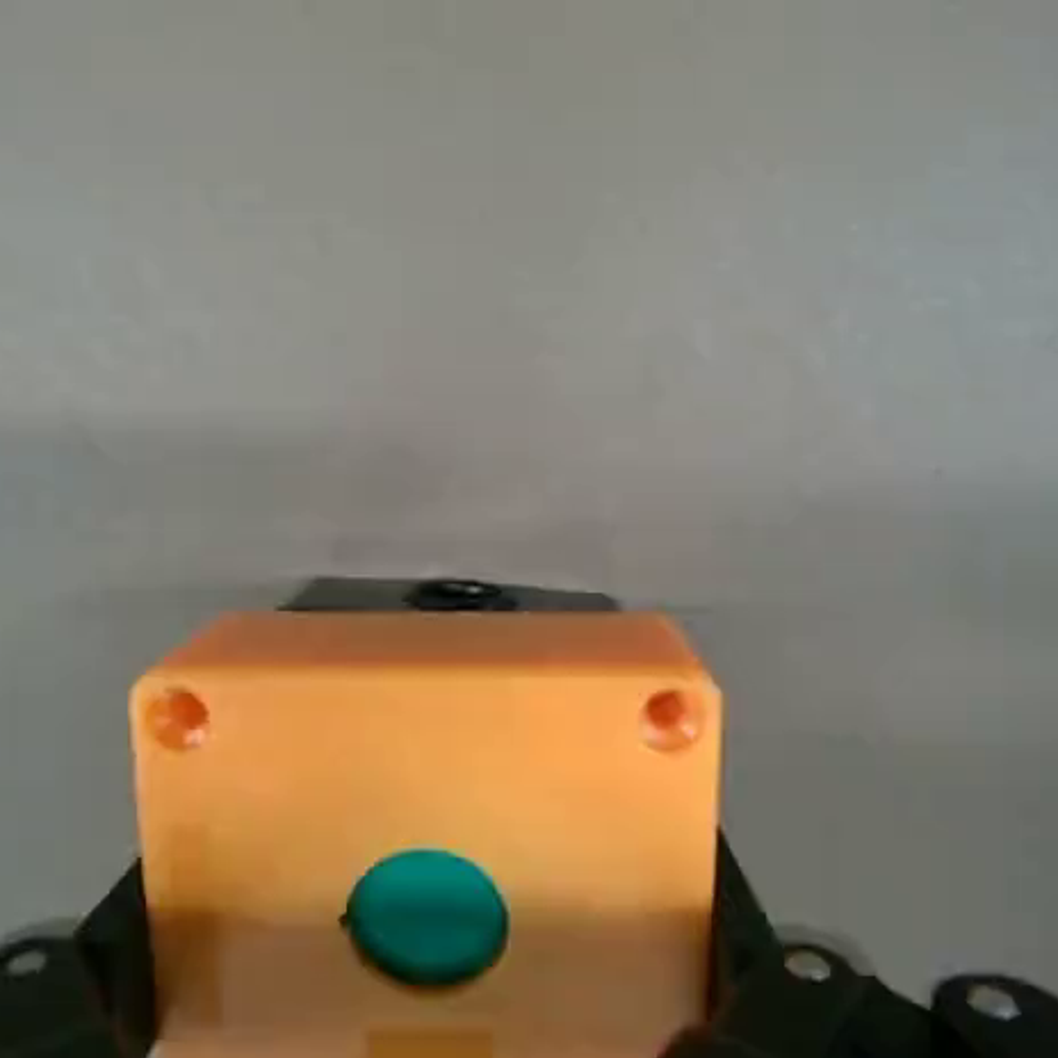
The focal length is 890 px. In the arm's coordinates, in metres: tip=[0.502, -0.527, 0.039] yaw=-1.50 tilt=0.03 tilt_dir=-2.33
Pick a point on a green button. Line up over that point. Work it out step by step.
Green button: pixel (427, 917)
Where the gripper would land: (449, 846)
Gap right in the picture ≈ -0.001 m
Gap up in the picture ≈ 0.008 m, after correcting for the viewing angle (in raw pixels, the point is below the landing spot)
Picture right, in the arm's axes = (cos(yaw), sin(yaw)) = (cos(-1.50), sin(-1.50)) = (0.071, -0.997)
Picture up, in the arm's axes = (-sin(yaw), cos(yaw)) = (0.997, 0.071)
Move = gap right * picture right + gap up * picture up = -0.001 * (0.071, -0.997) + 0.008 * (0.997, 0.071) = (0.008, 0.002) m
Goal = tip + move = (0.502, -0.527) + (0.008, 0.002) = (0.510, -0.525) m
Length of the move = sqrt(0.008^2 + 0.002^2) = 0.008 m
Lined up already (within 0.02 m)? 0.008 < 0.02, so yes
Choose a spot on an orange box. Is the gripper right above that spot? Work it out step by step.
Orange box: pixel (422, 822)
Where the gripper would land: (449, 846)
Gap right in the picture ≈ -0.001 m
Gap up in the picture ≈ 0.022 m
Picture right, in the arm's axes = (cos(yaw), sin(yaw)) = (cos(-1.50), sin(-1.50)) = (0.071, -0.997)
Picture up, in the arm's axes = (-sin(yaw), cos(yaw)) = (0.997, 0.071)
Move = gap right * picture right + gap up * picture up = -0.001 * (0.071, -0.997) + 0.022 * (0.997, 0.071) = (0.022, 0.003) m
Goal = tip + move = (0.502, -0.527) + (0.022, 0.003) = (0.524, -0.524) m
Length of the move = sqrt(0.022^2 + 0.003^2) = 0.022 m
Lined up (within 0.02 m)? 0.022 >= 0.02, so no
